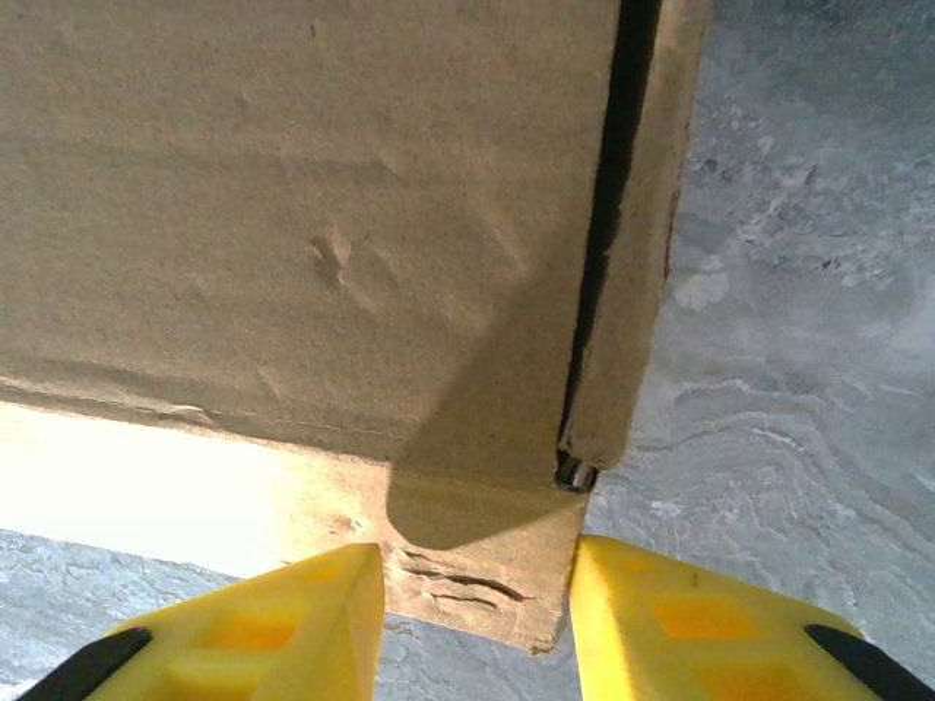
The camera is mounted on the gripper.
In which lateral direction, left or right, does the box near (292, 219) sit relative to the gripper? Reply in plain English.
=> The box near (292, 219) lies to the gripper's left.
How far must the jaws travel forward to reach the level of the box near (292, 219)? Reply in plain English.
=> The gripper's remaining advance to be level with the box near (292, 219) is 0.8 cm.
